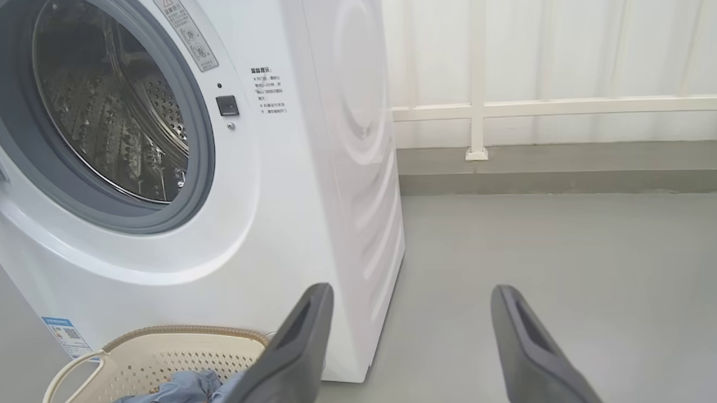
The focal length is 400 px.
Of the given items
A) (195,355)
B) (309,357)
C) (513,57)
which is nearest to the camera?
(309,357)

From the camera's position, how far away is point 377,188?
2.451ft

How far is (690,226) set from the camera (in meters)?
0.94

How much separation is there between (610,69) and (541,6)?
276 millimetres

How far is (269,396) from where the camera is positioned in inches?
2.77

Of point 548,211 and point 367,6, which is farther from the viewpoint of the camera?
point 548,211

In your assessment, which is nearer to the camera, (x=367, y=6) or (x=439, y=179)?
(x=367, y=6)

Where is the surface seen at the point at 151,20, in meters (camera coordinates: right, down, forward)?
(-0.220, -0.191, 0.481)

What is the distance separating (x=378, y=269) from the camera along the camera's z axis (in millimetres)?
737

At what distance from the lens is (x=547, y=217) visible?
3.580ft

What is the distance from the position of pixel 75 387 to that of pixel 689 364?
110.9 centimetres

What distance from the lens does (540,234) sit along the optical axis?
3.331 feet

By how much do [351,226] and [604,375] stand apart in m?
0.48

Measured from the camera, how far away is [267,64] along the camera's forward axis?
0.45 metres

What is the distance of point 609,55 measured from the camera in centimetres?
117.5

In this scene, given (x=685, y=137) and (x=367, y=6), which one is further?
(x=685, y=137)

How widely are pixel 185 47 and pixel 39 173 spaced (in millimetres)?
329

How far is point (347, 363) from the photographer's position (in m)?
0.62

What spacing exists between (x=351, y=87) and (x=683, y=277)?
78.5 cm

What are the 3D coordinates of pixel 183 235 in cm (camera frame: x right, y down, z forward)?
(-25.0, 5.0, 60.2)

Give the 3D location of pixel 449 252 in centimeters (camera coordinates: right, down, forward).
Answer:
(23.0, 12.7, 100.7)

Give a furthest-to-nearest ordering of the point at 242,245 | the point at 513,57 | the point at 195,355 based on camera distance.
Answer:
the point at 513,57 → the point at 195,355 → the point at 242,245

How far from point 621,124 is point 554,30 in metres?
0.41
